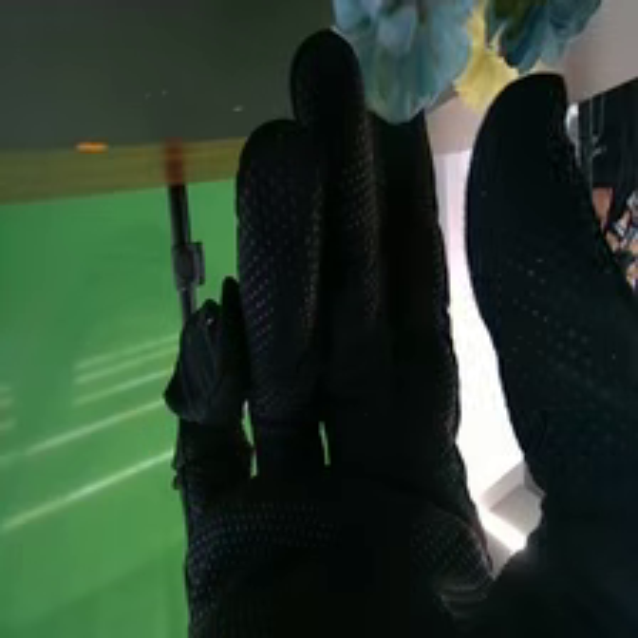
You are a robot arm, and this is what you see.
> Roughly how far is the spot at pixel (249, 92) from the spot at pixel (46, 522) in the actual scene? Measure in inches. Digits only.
46.0
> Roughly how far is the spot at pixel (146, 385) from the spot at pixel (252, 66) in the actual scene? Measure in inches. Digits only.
42.6
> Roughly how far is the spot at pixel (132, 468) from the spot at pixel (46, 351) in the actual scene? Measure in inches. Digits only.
12.6
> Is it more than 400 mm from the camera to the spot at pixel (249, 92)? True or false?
False.
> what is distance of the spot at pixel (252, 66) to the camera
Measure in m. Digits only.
0.194
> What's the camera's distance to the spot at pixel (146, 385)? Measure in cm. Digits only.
109.5
